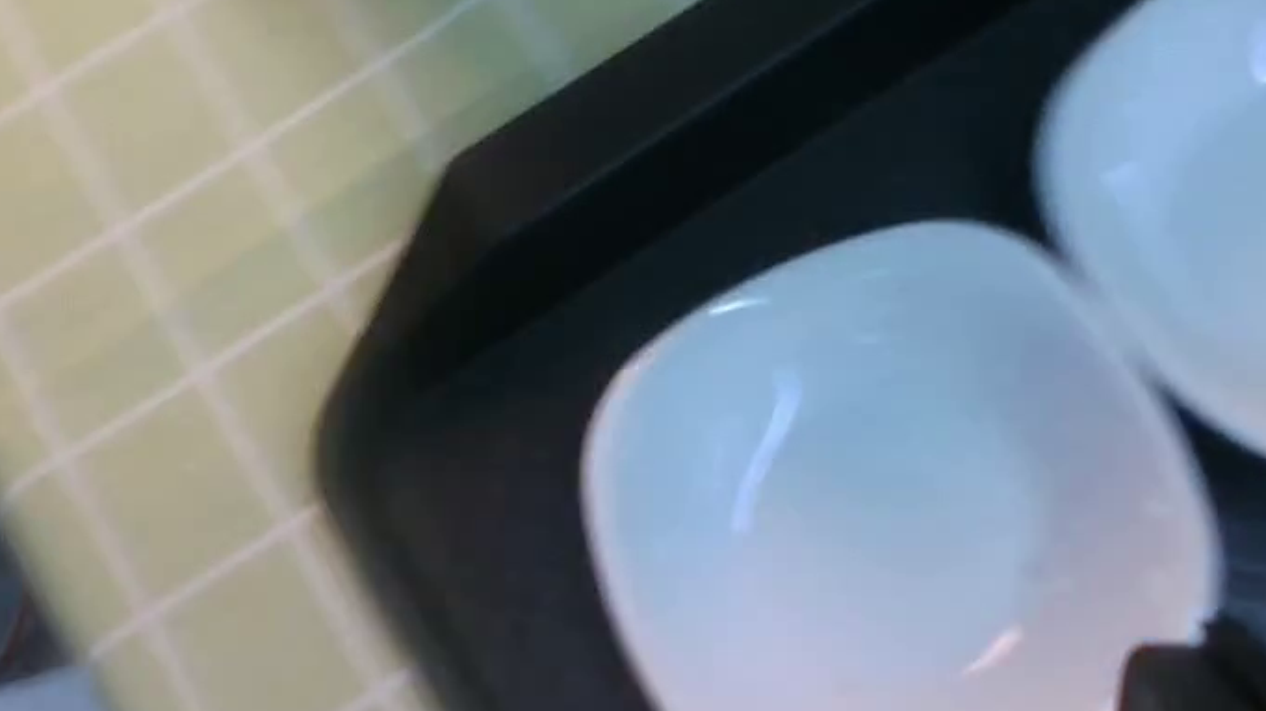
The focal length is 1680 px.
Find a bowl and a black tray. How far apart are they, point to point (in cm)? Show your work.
Bowl: pixel (899, 511), depth: about 37.1 cm
Black tray: pixel (817, 116), depth: about 40.1 cm
Difference across the image: about 9.2 cm
Depth difference = 40.1 - 37.1 = 3.0 cm
Straight-line distance = sqrt(difference across the image^2 + depth difference^2) = sqrt(9.2^2 + 3.0^2) = 9.7 cm
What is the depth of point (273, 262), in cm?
41.7
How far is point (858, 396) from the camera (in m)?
0.374
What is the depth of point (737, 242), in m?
0.401
